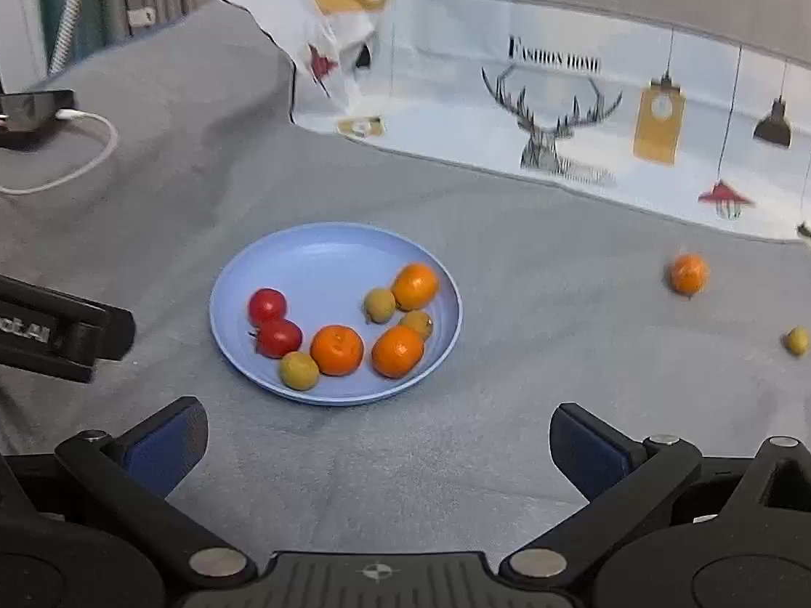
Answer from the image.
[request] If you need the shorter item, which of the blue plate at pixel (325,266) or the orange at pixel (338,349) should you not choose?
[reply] the blue plate
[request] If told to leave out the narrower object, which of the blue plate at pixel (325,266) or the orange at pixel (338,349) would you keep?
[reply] the blue plate
